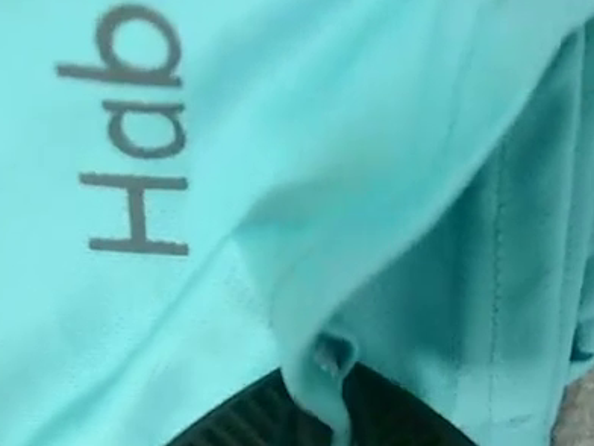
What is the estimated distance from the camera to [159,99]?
4.77 inches

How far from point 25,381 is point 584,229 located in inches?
4.32

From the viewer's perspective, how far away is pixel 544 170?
0.113 meters

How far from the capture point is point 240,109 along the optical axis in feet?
0.395

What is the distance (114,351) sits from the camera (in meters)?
0.135

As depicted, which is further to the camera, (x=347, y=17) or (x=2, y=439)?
(x=2, y=439)

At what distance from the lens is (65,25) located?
120mm

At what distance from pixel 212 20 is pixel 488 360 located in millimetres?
78

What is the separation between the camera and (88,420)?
139mm

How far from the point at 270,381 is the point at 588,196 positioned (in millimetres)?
65

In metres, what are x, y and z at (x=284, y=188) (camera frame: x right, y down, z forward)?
(-0.002, -0.006, 0.120)

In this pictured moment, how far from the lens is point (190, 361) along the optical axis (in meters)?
0.133

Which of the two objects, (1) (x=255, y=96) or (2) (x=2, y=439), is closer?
(1) (x=255, y=96)

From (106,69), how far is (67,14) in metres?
0.010

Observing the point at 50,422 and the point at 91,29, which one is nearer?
the point at 91,29

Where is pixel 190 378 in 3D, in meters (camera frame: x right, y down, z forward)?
(-0.020, 0.030, 0.134)

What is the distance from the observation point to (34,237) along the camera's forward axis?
0.131 meters

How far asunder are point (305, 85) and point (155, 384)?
0.210 feet

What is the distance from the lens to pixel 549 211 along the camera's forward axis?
0.378ft

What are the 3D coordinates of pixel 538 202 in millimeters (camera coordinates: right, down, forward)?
(42, -4, 115)

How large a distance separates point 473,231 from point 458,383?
31 millimetres
